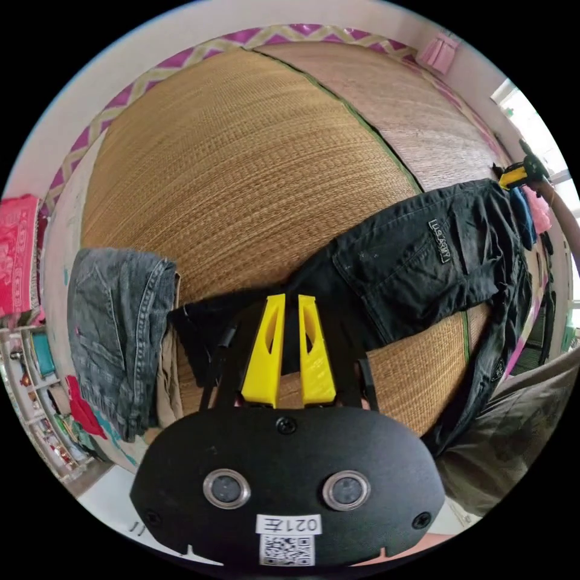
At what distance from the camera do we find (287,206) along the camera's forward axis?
0.251m

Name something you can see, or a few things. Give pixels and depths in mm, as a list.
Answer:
- black denim jeans (417,266): 232 mm
- woven straw mat (241,181): 253 mm

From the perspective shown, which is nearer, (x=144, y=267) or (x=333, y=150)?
(x=144, y=267)

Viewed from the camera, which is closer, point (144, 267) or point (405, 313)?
point (144, 267)

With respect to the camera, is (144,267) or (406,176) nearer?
(144,267)

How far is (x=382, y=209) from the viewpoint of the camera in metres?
0.244

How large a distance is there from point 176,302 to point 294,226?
9.30 inches

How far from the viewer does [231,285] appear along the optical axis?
25.6 centimetres

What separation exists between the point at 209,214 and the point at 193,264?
9.0 cm

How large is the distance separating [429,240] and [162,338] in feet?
1.649

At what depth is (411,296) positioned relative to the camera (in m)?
0.236

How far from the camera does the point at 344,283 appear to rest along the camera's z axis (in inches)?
9.46

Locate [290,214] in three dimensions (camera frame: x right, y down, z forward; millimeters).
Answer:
(-2, -126, 251)

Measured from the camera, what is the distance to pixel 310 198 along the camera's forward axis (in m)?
0.249

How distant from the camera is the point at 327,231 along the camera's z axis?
248 mm

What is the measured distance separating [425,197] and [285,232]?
28.0 centimetres

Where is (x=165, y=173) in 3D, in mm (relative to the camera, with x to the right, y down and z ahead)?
(-286, -276, 261)

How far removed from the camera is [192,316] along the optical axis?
0.809ft
